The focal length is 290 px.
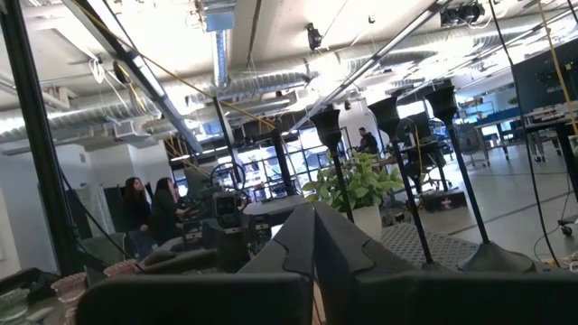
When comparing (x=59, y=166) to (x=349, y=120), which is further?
(x=349, y=120)

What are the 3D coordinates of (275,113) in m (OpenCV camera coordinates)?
(-0.190, -0.931, 5.358)

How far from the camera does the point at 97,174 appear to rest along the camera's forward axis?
469.1 centimetres

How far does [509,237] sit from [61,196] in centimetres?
329.9

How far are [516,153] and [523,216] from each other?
2.220 meters

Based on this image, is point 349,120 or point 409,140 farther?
point 349,120

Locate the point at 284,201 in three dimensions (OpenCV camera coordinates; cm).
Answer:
(-1.1, 17.7, 137.6)

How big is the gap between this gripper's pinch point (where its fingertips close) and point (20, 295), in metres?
0.481

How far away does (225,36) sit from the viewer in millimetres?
3086

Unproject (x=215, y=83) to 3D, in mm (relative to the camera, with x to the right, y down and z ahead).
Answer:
(-1010, -1149, 4156)

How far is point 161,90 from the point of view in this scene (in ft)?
12.525

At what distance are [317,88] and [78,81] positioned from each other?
3636mm

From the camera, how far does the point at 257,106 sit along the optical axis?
17.382 feet

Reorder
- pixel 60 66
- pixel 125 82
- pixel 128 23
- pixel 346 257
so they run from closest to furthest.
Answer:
pixel 346 257, pixel 128 23, pixel 60 66, pixel 125 82

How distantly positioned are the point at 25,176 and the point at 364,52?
5.025 m

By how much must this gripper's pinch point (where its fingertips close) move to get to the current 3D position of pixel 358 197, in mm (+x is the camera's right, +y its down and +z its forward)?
(96, 30, 321)

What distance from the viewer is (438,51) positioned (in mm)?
4807

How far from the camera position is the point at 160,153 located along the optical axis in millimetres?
5010

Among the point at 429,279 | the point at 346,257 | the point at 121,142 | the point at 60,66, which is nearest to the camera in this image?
the point at 429,279

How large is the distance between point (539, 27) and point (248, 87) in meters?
4.742

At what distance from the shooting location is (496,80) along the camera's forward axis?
4.901m

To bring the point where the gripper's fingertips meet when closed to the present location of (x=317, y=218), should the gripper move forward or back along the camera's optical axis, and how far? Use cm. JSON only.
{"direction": "back", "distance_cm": 2.0}

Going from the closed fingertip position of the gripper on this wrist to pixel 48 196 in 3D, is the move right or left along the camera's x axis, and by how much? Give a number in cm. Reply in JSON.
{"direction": "left", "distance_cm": 54.9}

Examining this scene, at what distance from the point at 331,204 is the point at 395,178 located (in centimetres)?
10.9

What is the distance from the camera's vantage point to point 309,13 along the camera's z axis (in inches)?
137.47

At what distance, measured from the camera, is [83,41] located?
2959mm

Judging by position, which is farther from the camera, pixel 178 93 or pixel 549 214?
pixel 178 93
